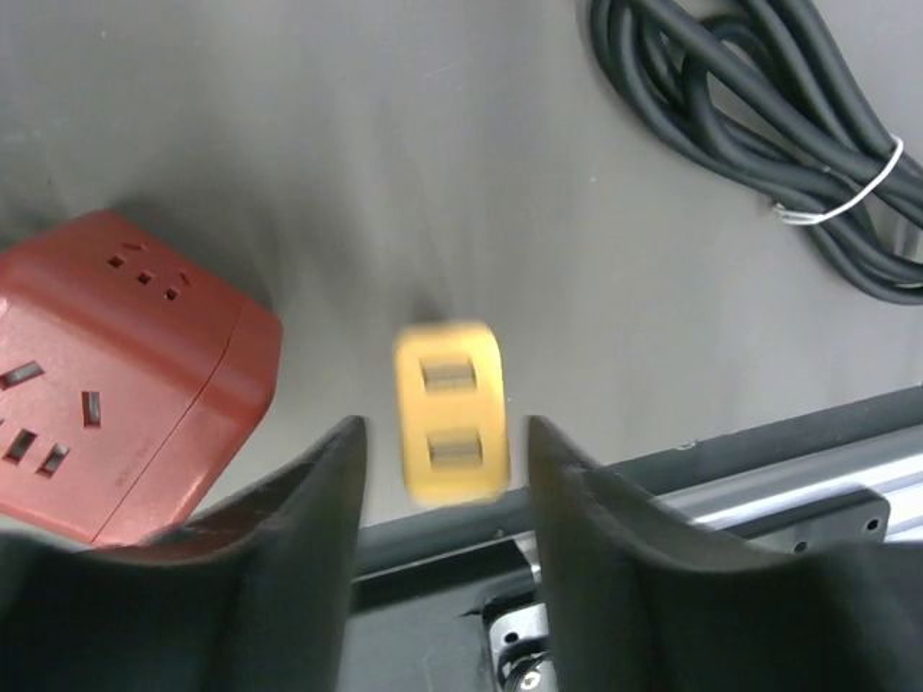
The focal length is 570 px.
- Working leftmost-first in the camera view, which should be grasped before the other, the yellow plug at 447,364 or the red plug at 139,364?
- the red plug
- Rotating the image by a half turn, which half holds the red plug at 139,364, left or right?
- right
